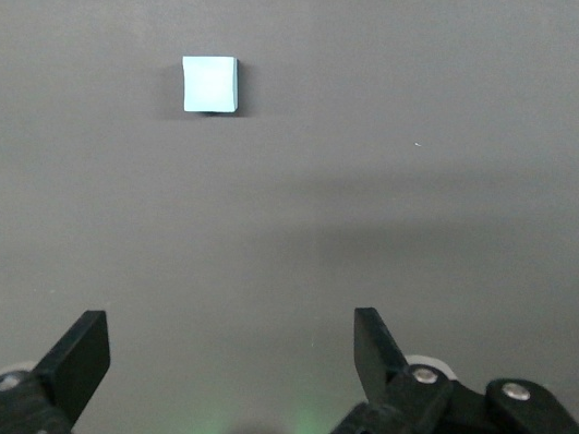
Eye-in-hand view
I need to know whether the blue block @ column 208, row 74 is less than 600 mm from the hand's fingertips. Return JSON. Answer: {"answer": true}
